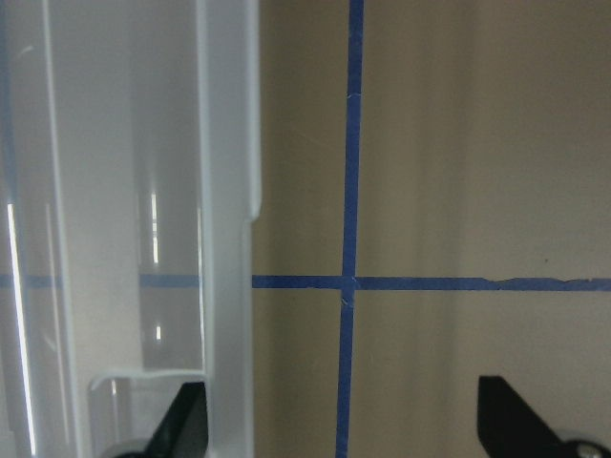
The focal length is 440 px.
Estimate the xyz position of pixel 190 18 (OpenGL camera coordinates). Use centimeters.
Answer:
(-7.9, 14.2, -30.0)

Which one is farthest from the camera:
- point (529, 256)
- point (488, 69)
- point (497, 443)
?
point (529, 256)

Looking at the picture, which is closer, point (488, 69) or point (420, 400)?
point (488, 69)

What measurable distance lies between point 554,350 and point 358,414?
0.161 m

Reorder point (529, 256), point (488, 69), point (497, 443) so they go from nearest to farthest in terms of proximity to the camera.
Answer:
point (497, 443) < point (488, 69) < point (529, 256)

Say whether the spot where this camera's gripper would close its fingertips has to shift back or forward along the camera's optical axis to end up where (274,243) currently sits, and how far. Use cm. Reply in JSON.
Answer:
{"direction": "forward", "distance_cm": 16.6}

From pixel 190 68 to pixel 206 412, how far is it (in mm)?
239

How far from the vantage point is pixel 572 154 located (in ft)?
1.057

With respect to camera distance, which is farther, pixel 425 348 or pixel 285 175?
pixel 425 348

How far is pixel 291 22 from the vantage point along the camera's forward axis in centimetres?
30.2

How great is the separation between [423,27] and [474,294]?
19.7 centimetres

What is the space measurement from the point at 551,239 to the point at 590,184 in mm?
49

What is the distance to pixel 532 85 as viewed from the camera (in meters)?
0.314

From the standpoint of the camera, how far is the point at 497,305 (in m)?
0.339

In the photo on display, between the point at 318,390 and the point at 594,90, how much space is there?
300mm

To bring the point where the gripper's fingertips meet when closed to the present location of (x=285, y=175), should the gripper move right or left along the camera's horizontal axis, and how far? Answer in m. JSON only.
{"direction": "left", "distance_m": 0.027}

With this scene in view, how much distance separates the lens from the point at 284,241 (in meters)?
0.326

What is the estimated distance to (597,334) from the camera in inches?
13.59

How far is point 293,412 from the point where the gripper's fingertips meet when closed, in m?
0.207

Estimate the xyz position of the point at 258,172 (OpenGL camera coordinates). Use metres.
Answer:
(-0.035, 0.041, -0.318)

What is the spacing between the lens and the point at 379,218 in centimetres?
32.5

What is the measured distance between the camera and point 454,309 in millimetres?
338

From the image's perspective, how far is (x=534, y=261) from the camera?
334 millimetres

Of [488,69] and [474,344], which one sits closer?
[488,69]

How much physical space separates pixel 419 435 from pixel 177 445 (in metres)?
0.292

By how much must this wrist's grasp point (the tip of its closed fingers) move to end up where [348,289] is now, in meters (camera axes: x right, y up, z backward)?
(0.019, 0.012, -0.173)

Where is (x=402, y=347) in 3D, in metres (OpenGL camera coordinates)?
(0.073, -0.091, -0.342)
